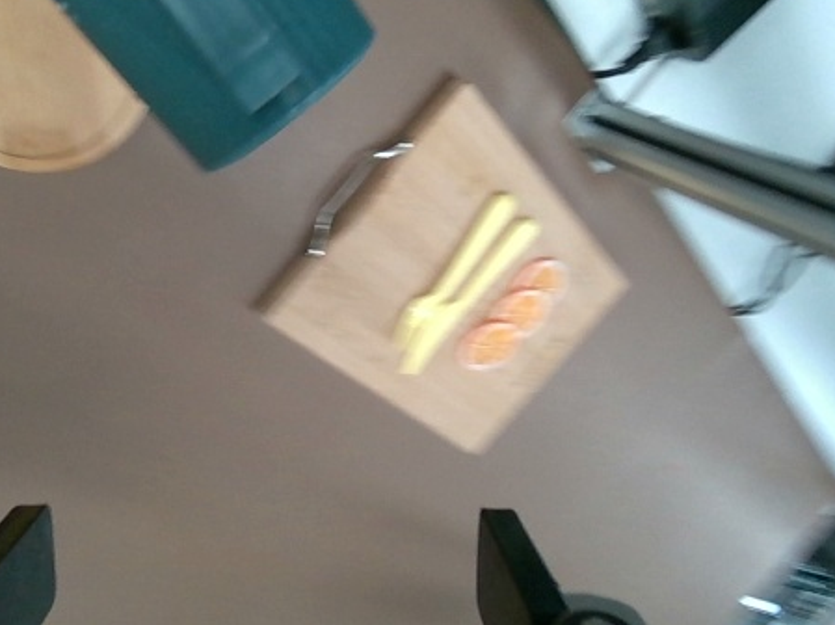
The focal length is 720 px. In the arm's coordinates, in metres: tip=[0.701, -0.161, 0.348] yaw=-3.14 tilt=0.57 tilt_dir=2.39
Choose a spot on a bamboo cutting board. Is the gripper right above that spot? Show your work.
Bamboo cutting board: pixel (339, 302)
Spot straight below the gripper: (52, 155)
Gap right in the image ≈ 0.200 m
Gap up in the image ≈ -0.154 m
Image right, in the arm's axes = (cos(yaw), sin(yaw)) = (cos(-3.14), sin(-3.14)) = (-1.000, -0.002)
Image up, in the arm's axes = (-sin(yaw), cos(yaw)) = (0.002, -1.000)
Move = gap right × image right + gap up × image up = 0.200 × (-1.000, -0.002) + (-0.154) × (0.002, -1.000) = (-0.200, 0.154) m
Goal = tip + move = (0.701, -0.161) + (-0.200, 0.154) = (0.501, -0.007) m
Distance to move = √((-0.200)² + 0.154²) = 0.252 m
Lined up (within 0.02 m)? 0.252 ≥ 0.02, so no
